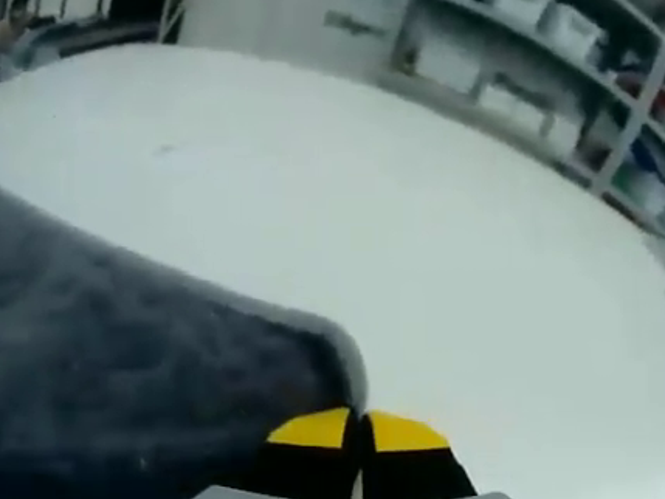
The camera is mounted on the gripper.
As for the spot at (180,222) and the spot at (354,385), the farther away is the spot at (180,222).
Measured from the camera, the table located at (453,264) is 225 millimeters away.
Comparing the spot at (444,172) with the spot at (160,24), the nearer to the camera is the spot at (444,172).
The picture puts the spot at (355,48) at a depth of 2428 millimeters.
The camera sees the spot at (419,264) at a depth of 213 millimeters.
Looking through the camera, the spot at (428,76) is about 2014 millimeters away.
